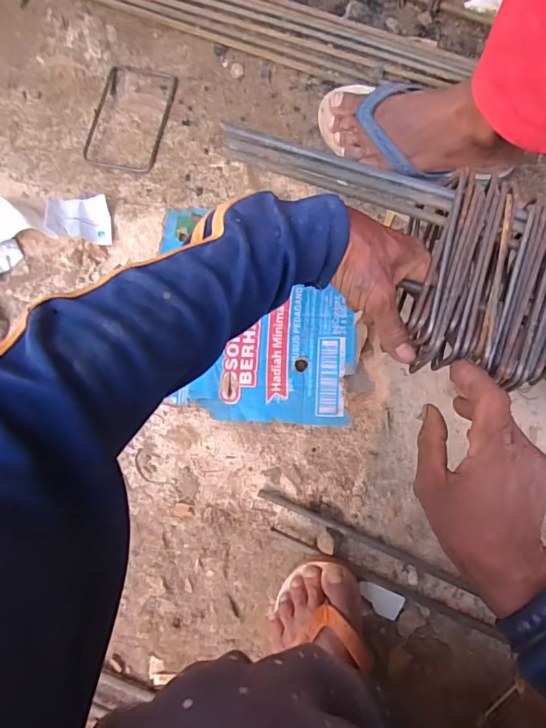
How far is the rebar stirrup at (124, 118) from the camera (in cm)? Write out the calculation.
Endpoints: (146, 69), (115, 170)
Actual size ≈ 14.0 cm
Apparent size = √((146 − 115)² + (170 − 69)²) = 106 px
Focal length ≈ 470 px
Depth = focal length × actual size / apparent size = 470 × 14.0 / 106 = 62.1 cm
